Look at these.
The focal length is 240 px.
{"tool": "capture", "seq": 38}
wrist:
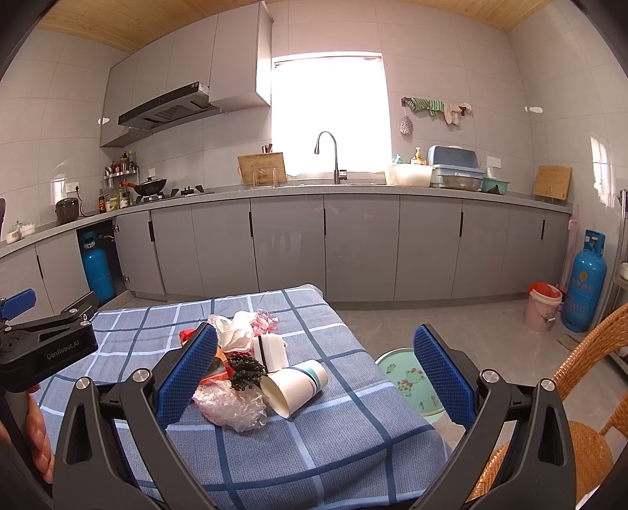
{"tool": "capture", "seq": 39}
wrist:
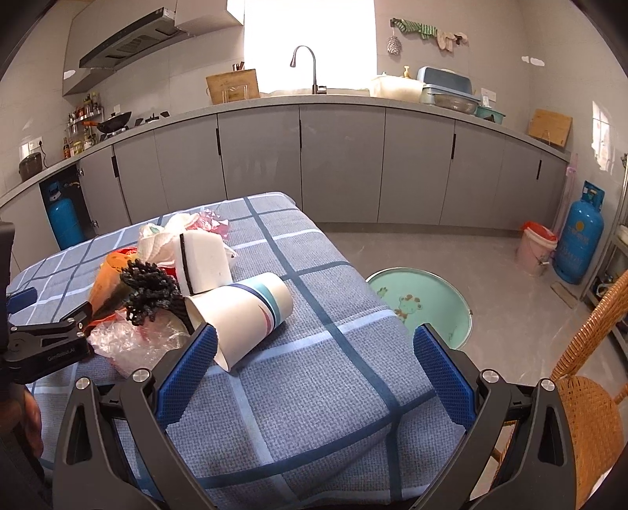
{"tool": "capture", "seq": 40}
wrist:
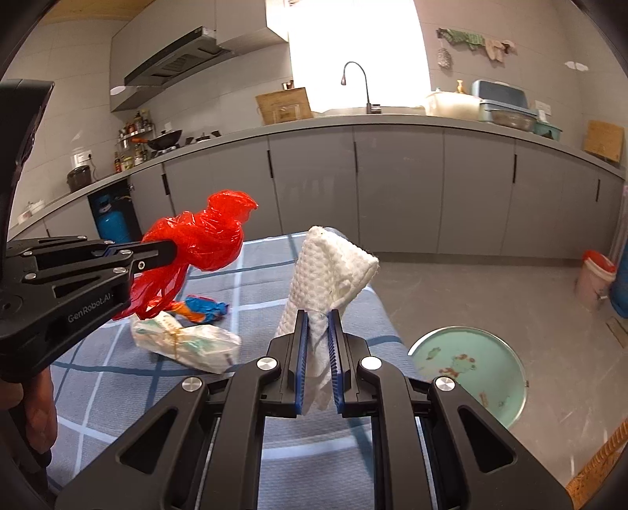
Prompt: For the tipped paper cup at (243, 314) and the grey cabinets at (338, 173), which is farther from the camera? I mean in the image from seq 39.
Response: the grey cabinets

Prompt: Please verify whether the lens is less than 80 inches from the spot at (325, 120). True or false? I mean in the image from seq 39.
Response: true

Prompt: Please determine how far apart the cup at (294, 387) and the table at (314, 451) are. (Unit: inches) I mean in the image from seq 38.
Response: 3.8 inches

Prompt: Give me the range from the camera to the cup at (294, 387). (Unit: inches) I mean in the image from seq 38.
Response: 11.7 inches

